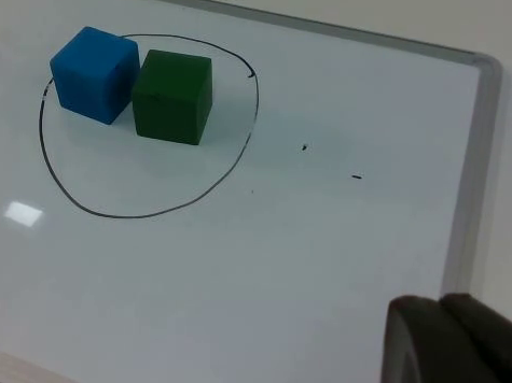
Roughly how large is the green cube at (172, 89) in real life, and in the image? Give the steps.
Real span: about 6.7 cm
Opposite edges: (165, 139), (179, 52)
Span in the image = sqrt((179 - 165)^2 + (139 - 52)^2) = 88 px
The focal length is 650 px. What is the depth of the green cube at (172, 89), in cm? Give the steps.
Distance from the camera = focal length * real span / span in the image = 650 * 6.7 / 88 = 49.5 cm
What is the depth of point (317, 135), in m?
0.504
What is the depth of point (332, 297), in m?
0.412
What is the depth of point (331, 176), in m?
0.476
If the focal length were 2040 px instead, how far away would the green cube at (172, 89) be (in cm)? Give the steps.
Distance from the camera = focal length * real span / span in the image = 2040 * 6.7 / 88 = 155.3 cm
